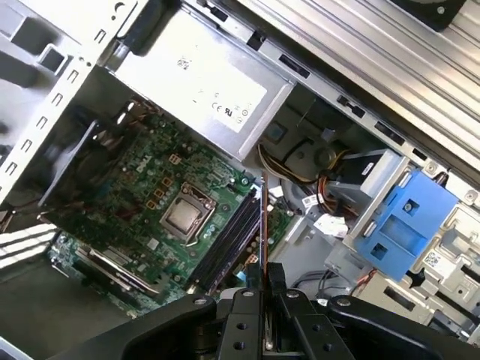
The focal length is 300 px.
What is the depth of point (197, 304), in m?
0.105
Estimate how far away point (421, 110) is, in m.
0.394
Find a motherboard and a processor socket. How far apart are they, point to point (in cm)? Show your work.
Motherboard: at (172, 204), depth ≈ 38.7 cm
Processor socket: at (190, 209), depth ≈ 38.7 cm
Gap in the image plane ≈ 2.4 cm
Depth gap = 38.7 - 38.7 = 0.0 cm
Straight-line distance = sqrt(gap in the image plane^2 + depth gap^2) = sqrt(2.4^2 + 0.0^2) = 2.4 cm
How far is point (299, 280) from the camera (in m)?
0.398
